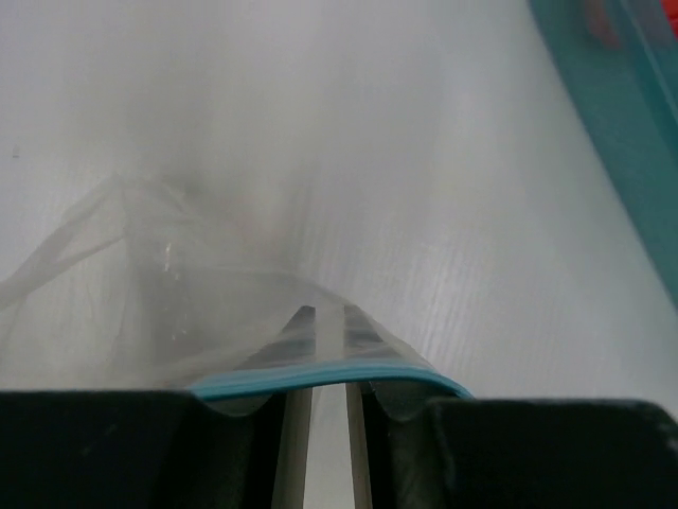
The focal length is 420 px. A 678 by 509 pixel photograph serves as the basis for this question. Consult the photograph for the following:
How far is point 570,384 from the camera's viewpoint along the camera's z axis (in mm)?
234

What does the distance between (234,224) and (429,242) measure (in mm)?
102

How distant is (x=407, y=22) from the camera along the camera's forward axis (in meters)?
0.209

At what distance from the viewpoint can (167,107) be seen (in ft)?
0.671

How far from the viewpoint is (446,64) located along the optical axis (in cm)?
21.3

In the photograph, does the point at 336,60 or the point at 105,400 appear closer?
the point at 105,400

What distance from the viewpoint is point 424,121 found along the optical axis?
0.214 m

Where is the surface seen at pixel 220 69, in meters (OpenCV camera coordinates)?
(-0.059, -0.094, 0.205)

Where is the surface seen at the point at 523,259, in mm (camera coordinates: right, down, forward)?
(101, 1, 225)

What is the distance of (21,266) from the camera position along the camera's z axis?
8.10 inches

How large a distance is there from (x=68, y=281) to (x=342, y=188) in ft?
0.484

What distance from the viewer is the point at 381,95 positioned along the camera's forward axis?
0.212 m

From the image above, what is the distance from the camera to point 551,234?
22.5 cm

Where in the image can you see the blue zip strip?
[319, 375]

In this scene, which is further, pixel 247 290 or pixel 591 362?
pixel 591 362

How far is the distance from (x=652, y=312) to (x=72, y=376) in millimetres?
320

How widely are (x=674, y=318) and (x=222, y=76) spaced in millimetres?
280

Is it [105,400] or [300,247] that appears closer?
[105,400]
